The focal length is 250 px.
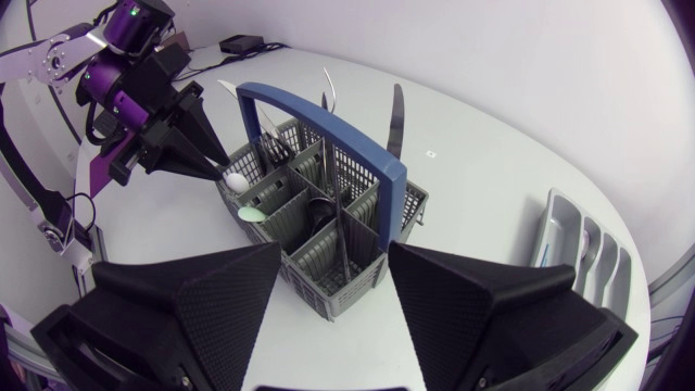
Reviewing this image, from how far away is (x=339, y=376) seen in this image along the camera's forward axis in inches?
8.85

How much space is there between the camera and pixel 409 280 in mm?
89

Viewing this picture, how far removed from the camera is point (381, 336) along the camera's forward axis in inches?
10.09

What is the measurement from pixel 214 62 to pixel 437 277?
1.18 meters

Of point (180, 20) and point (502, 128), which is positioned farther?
point (180, 20)

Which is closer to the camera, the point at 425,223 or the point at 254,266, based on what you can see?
the point at 254,266

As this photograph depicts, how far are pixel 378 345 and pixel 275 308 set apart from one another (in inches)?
5.47

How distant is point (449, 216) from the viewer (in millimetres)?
364

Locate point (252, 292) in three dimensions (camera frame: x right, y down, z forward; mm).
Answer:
(-32, 41, 83)

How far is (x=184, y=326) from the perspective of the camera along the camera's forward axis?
4.2 centimetres

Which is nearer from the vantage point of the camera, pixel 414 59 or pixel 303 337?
pixel 303 337

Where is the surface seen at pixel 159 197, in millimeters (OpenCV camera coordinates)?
(-371, 29, 416)

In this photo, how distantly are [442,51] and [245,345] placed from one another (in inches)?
27.97

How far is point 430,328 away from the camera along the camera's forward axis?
0.235ft

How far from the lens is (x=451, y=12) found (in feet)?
1.52

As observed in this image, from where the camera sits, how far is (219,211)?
389 mm

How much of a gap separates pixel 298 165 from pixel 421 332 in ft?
0.87

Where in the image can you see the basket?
(357, 270)
